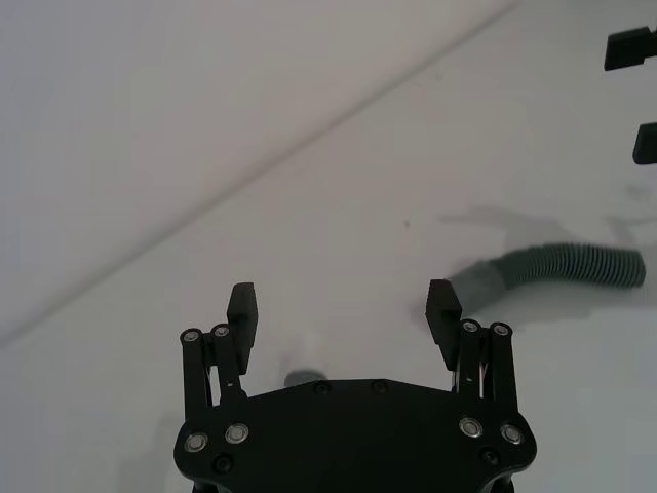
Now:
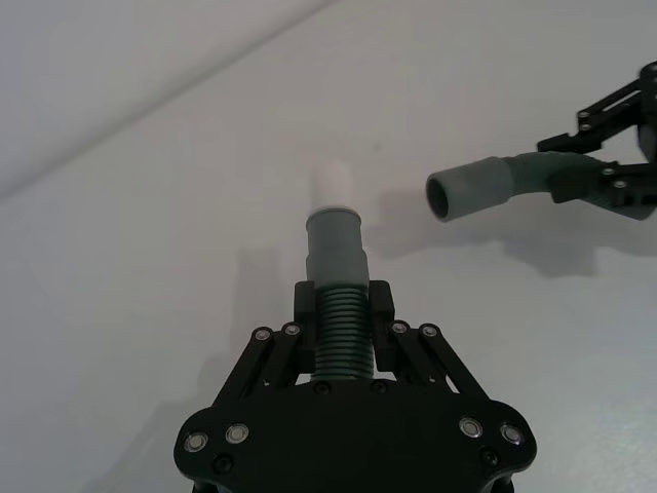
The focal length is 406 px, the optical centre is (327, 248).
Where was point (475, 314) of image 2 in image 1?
hidden
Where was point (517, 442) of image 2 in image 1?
on the gripper
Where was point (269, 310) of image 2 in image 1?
hidden
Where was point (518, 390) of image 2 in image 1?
out of view
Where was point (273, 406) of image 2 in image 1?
on the gripper
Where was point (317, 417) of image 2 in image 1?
on the gripper
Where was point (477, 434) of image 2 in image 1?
on the gripper
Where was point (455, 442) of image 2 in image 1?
on the gripper
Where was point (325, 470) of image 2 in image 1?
on the gripper
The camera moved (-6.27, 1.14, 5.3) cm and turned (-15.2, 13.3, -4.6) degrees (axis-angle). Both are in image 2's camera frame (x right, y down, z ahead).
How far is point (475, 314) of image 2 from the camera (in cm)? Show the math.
Match in image 1: hidden, so can't triangulate
Estimated depth ≈ 19.8 cm
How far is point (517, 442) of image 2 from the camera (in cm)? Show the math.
Match in image 1: it moves with the camera, so can't triangulate
Estimated depth ≈ 8.8 cm
